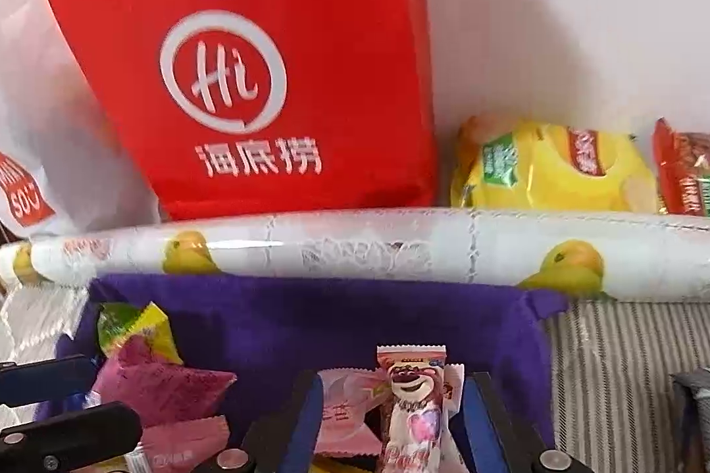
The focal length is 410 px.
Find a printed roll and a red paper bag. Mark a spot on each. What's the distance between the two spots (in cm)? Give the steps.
Printed roll: pixel (419, 247), depth ≈ 23.0 cm
Red paper bag: pixel (268, 82), depth ≈ 20.0 cm
Difference across the image ≈ 12.5 cm
Depth difference = 23.0 - 20.0 = 3.0 cm
Total distance = sqrt(difference across the image^2 + depth difference^2) = sqrt(12.5^2 + 3.0^2) = 12.9 cm
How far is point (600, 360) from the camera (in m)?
0.238
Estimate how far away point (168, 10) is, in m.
0.159
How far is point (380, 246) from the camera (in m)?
0.232
